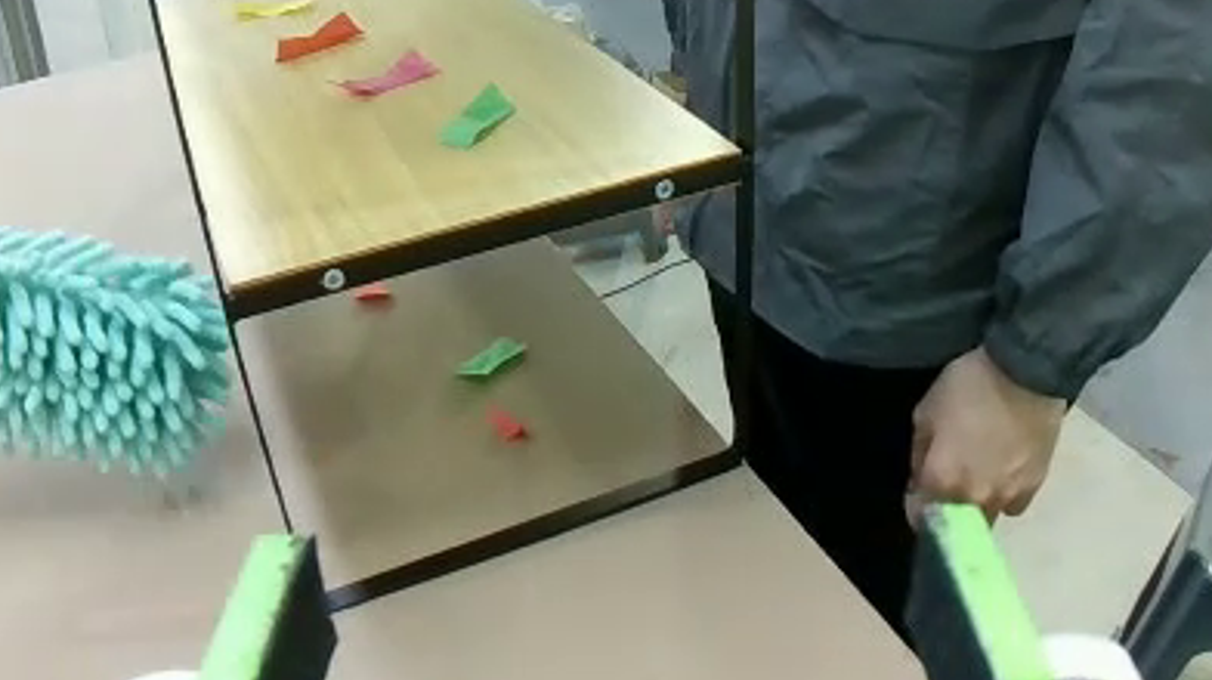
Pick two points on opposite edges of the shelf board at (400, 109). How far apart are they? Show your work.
Physical size: about 19.8 cm
Edges: (194, 158), (609, 61)
Apparent size = sqrt((609 - 194)^2 + (158 - 61)^2) = 426 px
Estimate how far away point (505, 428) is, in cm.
55.1
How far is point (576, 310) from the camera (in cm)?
64.0
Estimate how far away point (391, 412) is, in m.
0.566
